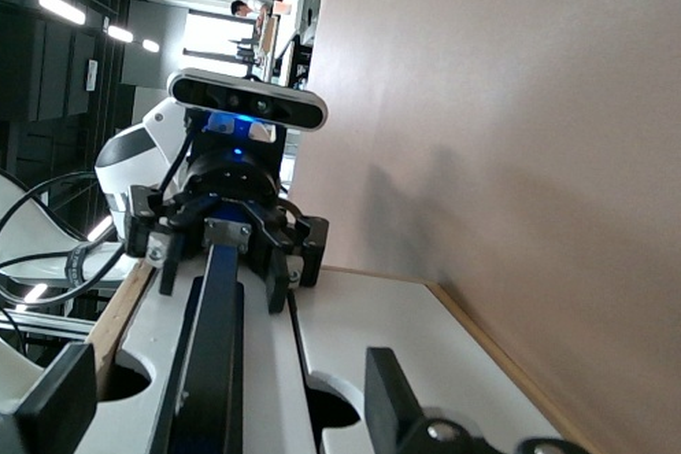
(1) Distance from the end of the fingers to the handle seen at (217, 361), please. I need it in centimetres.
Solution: Roughly 0.6cm.
